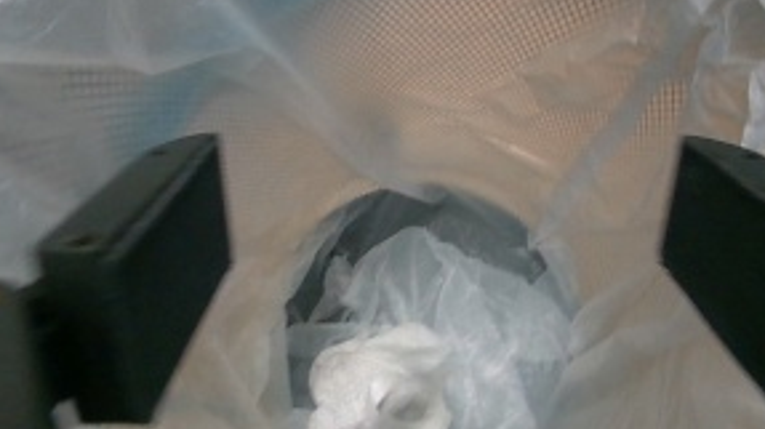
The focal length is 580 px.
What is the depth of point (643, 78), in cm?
20.7
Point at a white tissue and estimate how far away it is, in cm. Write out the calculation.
Position in the image: (377, 379)
Endpoints: (318, 405), (444, 381)
Span in pixels = √((444 − 318)² + (405 − 381)²) = 128 px
True span ≈ 6.8 cm
Distance = focal length × true span / span in pixels = 580 × 6.8 / 128 = 30.8 cm
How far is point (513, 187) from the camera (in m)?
0.33
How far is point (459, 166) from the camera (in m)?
0.34
